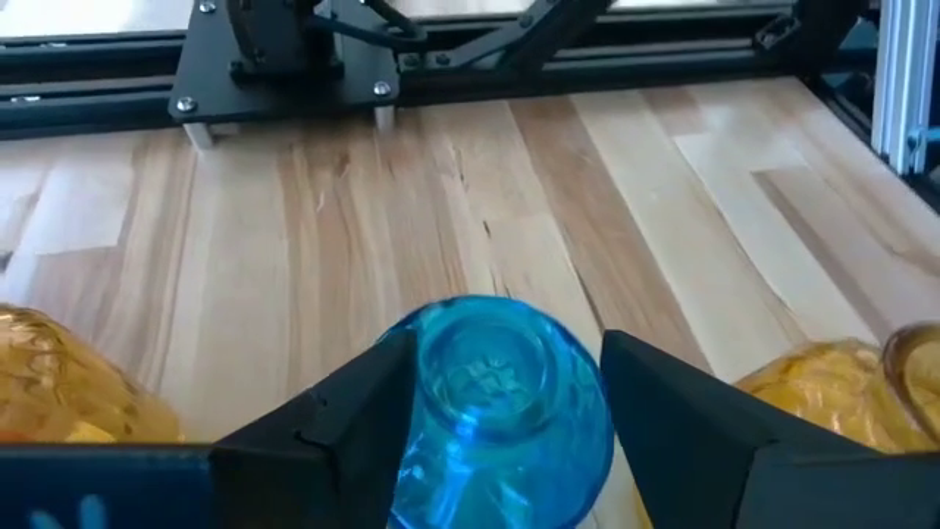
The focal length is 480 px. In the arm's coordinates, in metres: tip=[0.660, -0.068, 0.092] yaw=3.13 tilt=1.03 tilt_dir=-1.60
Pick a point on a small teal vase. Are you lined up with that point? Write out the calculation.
Small teal vase: pixel (507, 460)
Going straight down, the gripper lands at: (516, 351)
Error right in the image ~ -0.004 m
Error up in the image ~ -0.024 m
Image right, in the arm's axes = (cos(yaw), sin(yaw)) = (cos(3.13), sin(3.13)) = (-1.000, 0.012)
Image up, in the arm's axes = (-sin(yaw), cos(yaw)) = (-0.012, -1.000)
Move = error right * image right + error up * image up = -0.004 * (-1.000, 0.012) + (-0.024) * (-0.012, -1.000) = (0.004, 0.024) m
Goal = tip + move = (0.660, -0.068) + (0.004, 0.024) = (0.664, -0.044) m
Distance to move = sqrt(0.004**2 + 0.024**2) = 0.024 m
Lined up (within 0.02 m)? 0.024 >= 0.02, so no
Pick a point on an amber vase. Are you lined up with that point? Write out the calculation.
Amber vase: pixel (74, 401)
Going straight down, the gripper lands at: (516, 351)
Error right in the image ~ -0.114 m
Error up in the image ~ -0.004 m
Image right, in the arm's axes = (cos(yaw), sin(yaw)) = (cos(3.13), sin(3.13)) = (-1.000, 0.012)
Image up, in the arm's axes = (-sin(yaw), cos(yaw)) = (-0.012, -1.000)
Move = error right * image right + error up * image up = -0.114 * (-1.000, 0.012) + (-0.004) * (-0.012, -1.000) = (0.114, 0.003) m
Goal = tip + move = (0.660, -0.068) + (0.114, 0.003) = (0.774, -0.065) m
Distance to move = sqrt(0.114**2 + 0.003**2) = 0.114 m
Lined up (within 0.02 m)? 0.114 >= 0.02, so no
